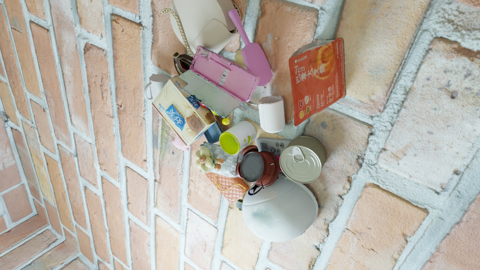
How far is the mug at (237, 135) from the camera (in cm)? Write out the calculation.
Opposite edges: (222, 148), (254, 127)
Physical size across the view ≈ 13.0 cm
Size in pixels = sqrt((254 - 222)^2 + (148 - 127)^2) = 38 px
Focal length ≈ 340 px
Depth = focal length * physical size / size in pixels = 340 * 13.0 / 38 = 116.3 cm
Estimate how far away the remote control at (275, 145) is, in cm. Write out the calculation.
Opposite edges: (256, 140), (289, 142)
Physical size across the view ≈ 11.0 cm
Size in pixels = sqrt((289 - 256)^2 + (142 - 140)^2) = 33 px
Depth = focal length * physical size / size in pixels = 340 * 11.0 / 33 = 113.3 cm
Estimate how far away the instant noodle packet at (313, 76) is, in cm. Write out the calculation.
Opposite edges: (342, 38), (295, 126)
Physical size across the view ≈ 24.3 cm
Size in pixels = sqrt((342 - 295)^2 + (126 - 38)^2) = 100 px
Depth = focal length * physical size / size in pixels = 340 * 24.3 / 100 = 82.6 cm
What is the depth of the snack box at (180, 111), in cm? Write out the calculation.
Opposite edges: (163, 86), (202, 134)
Physical size across the view ≈ 21.5 cm
Size in pixels = sqrt((202 - 163)^2 + (134 - 86)^2) = 62 px
Depth = focal length * physical size / size in pixels = 340 * 21.5 / 62 = 117.9 cm
